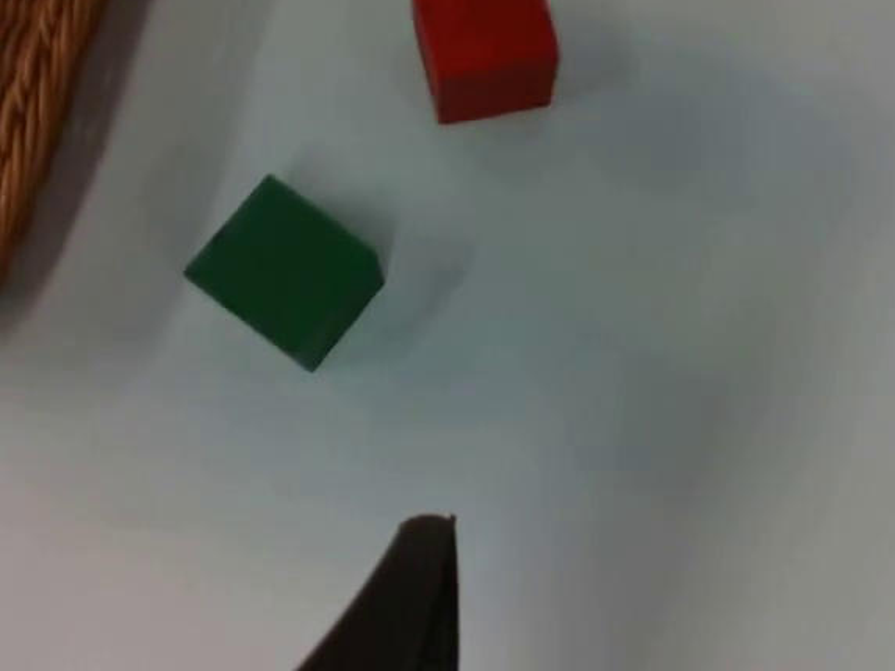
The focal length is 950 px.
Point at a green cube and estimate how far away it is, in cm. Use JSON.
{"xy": [285, 271], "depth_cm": 34.5}
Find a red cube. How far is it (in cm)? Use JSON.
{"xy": [484, 28], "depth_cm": 36.6}
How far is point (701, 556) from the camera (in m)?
0.376
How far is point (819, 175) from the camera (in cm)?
41.3
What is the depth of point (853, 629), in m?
0.373
